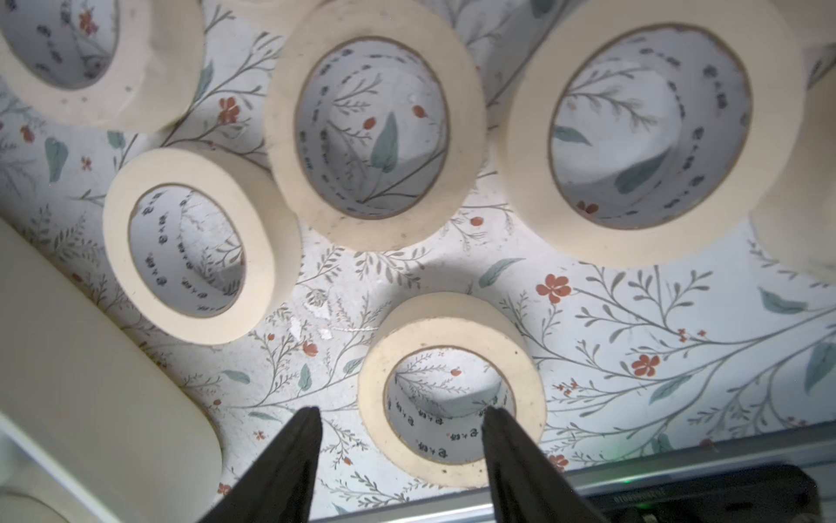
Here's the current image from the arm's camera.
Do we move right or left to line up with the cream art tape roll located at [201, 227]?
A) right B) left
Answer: B) left
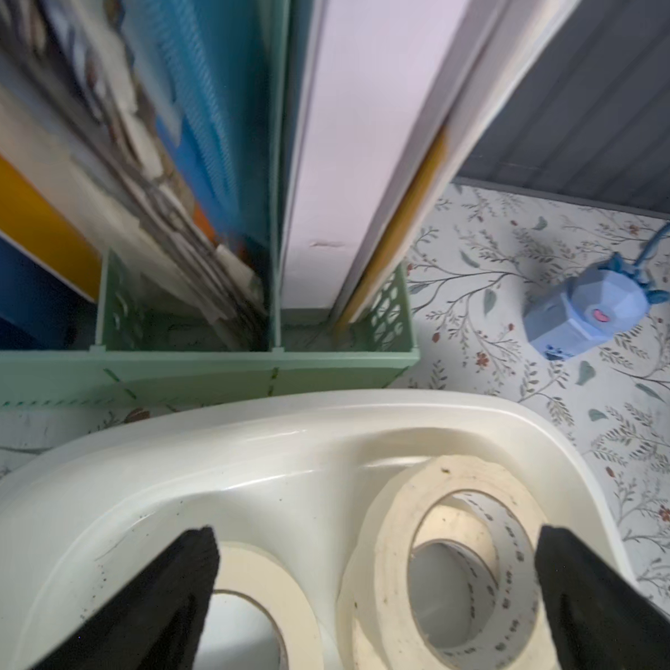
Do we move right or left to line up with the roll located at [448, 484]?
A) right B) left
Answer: A) right
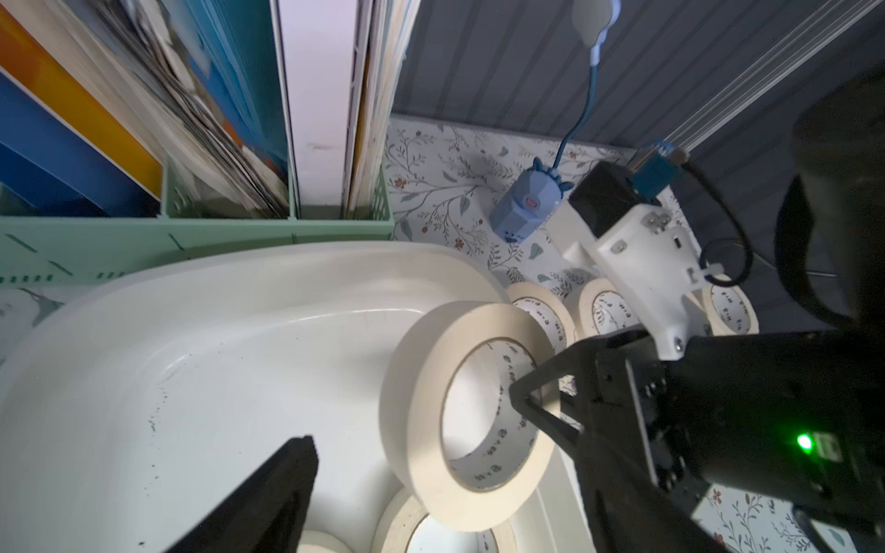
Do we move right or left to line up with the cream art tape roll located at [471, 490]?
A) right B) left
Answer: A) right
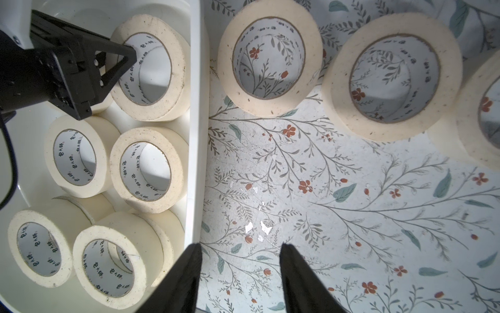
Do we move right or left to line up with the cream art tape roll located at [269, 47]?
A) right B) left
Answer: A) right
